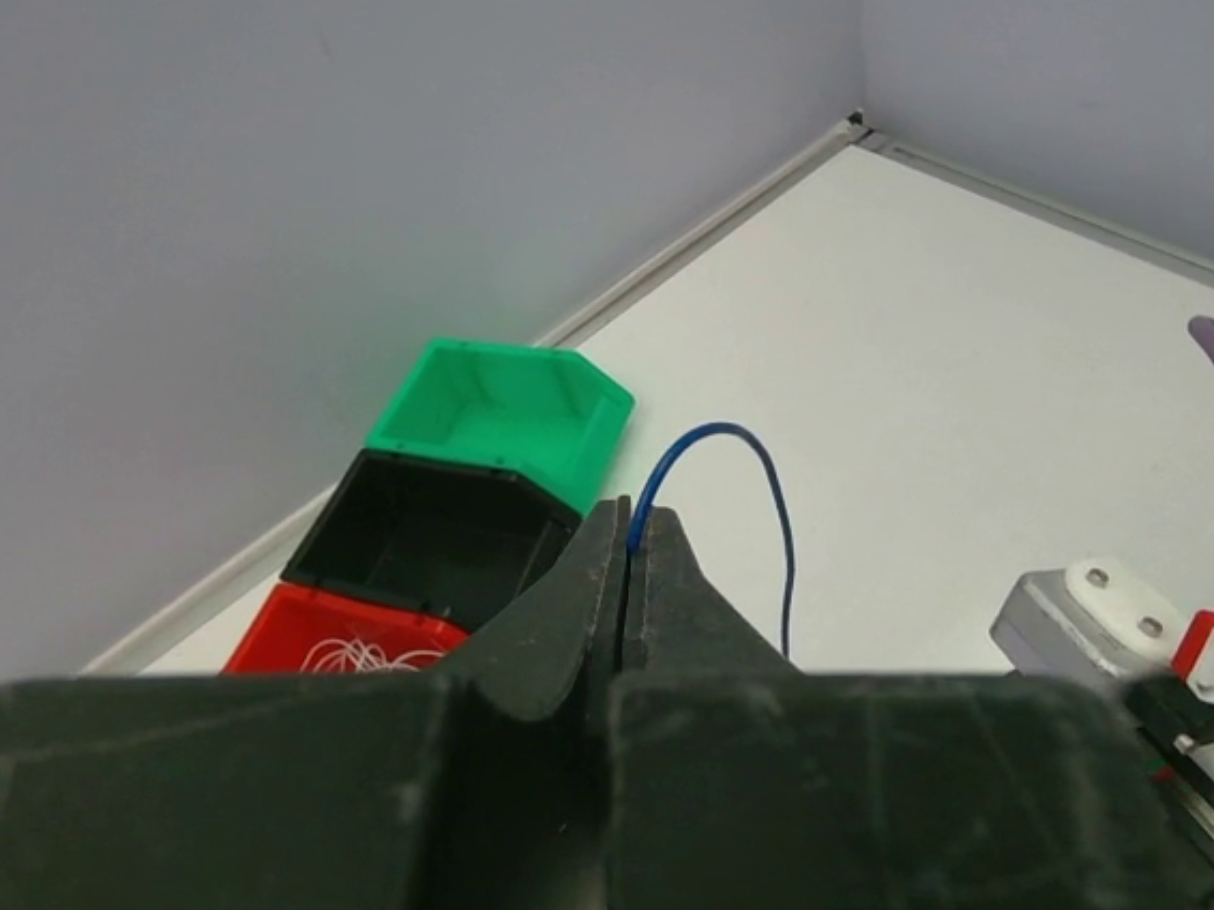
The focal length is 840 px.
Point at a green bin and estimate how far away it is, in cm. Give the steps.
Pixel: (533, 413)
Edges: (408, 380), (617, 445)
Size in pixels = √((617 - 408)² + (445 - 380)²) = 219 px
True size ≈ 18.4 cm
Depth = focal length × true size / size in pixels = 840 × 18.4 / 219 = 70.6 cm
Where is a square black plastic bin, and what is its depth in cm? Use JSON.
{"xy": [415, 533], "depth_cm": 69.0}
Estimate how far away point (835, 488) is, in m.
0.65
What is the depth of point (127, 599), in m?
0.67
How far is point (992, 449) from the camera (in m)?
0.64
